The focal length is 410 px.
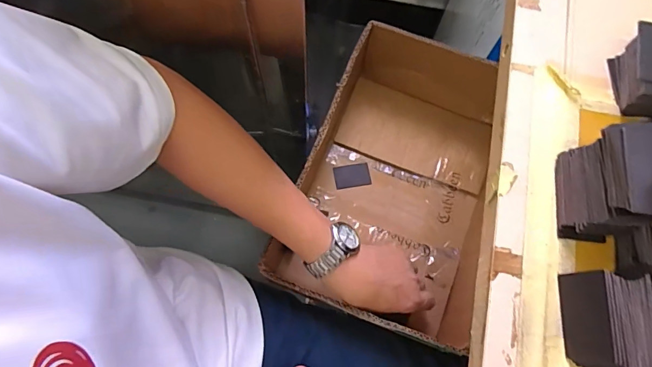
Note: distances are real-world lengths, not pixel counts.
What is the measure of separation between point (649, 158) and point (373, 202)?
38.6 centimetres

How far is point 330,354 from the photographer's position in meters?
0.466

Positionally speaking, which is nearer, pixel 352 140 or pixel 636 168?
pixel 636 168

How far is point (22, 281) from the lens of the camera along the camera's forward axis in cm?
21.1

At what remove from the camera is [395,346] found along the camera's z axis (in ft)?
1.636

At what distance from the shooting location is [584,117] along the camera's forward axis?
0.321 meters

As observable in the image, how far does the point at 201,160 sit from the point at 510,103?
10.67 inches

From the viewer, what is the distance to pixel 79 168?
0.253 metres

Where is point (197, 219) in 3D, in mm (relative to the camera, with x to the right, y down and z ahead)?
(-339, 97, 1088)

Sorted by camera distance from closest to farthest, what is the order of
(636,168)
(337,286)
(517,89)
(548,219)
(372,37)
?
(636,168), (548,219), (517,89), (337,286), (372,37)

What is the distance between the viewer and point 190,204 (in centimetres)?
107.6

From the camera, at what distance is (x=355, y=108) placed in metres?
0.656

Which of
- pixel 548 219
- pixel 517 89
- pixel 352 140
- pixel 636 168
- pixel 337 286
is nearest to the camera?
pixel 636 168

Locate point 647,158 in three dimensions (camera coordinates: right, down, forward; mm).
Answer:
(202, -15, 252)

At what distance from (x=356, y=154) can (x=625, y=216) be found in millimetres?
407

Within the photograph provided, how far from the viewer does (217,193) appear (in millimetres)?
407

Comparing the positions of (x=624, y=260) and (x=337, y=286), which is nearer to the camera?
(x=624, y=260)

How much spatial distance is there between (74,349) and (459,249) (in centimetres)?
49.4

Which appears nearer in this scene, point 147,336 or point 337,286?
point 147,336

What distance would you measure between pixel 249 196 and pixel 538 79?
27.9 cm

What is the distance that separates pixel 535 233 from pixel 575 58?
15.8 cm

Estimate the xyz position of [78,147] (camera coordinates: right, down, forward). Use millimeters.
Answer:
(-147, -21, 249)

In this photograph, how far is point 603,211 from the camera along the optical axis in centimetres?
25.6
